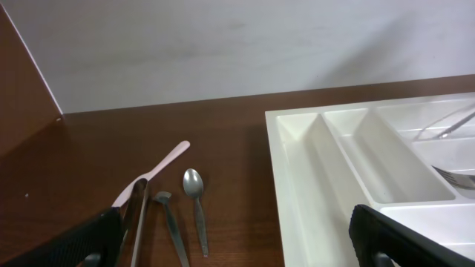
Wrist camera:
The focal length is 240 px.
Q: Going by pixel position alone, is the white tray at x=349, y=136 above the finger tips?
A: yes
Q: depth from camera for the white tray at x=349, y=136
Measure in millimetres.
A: 414
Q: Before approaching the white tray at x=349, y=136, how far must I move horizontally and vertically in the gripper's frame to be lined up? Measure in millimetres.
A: right: 191, then down: 114
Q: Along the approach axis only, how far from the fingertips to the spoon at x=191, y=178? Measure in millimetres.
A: 200
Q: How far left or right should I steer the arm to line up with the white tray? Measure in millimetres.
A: right: 191
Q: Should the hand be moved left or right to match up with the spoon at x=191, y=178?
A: left
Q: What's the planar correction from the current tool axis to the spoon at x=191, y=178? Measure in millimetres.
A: left: 64, then down: 128
